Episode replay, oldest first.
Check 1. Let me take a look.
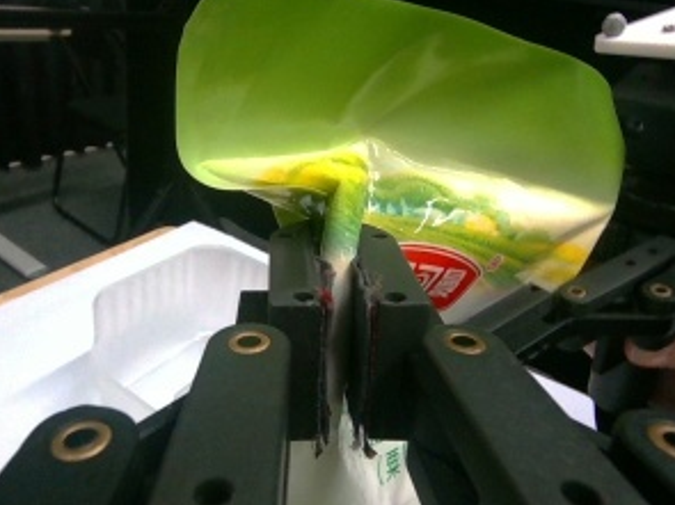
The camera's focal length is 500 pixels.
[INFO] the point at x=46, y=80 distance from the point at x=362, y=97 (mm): 2434
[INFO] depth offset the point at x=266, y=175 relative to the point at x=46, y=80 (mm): -1944
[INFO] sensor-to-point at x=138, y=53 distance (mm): 1461
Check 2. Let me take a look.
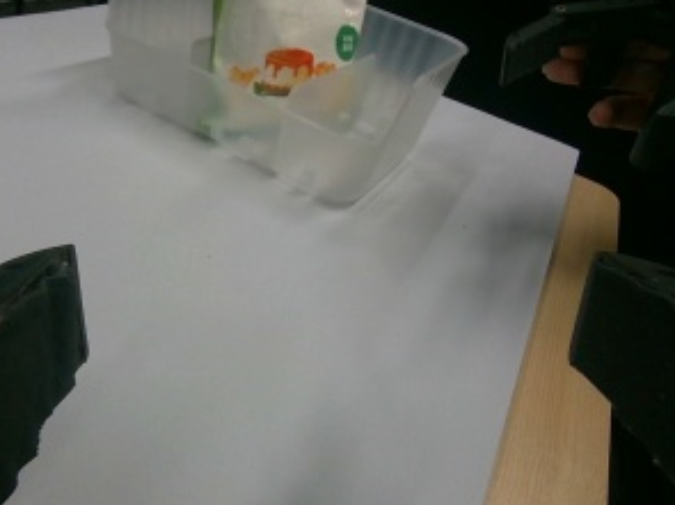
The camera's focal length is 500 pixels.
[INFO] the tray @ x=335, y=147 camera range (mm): 294
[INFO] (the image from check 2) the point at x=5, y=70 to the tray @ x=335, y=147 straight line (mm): 266
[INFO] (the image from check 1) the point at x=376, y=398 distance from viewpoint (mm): 80
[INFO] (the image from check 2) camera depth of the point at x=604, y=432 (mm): 254
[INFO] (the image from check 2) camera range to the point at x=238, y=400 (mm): 196
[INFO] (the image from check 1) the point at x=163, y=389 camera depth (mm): 383
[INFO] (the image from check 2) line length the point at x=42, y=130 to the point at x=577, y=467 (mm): 349
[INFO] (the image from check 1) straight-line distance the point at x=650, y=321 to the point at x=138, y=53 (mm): 1614
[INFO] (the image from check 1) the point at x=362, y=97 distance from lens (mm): 108
